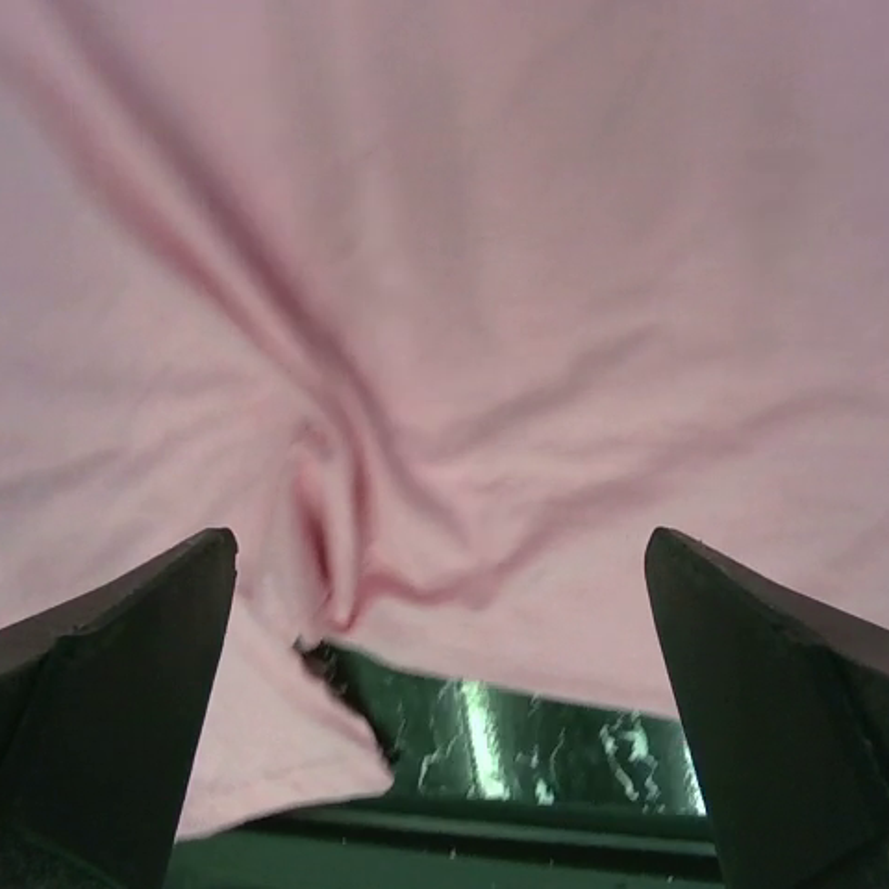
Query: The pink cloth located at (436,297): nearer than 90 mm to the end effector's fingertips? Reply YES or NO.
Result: NO.
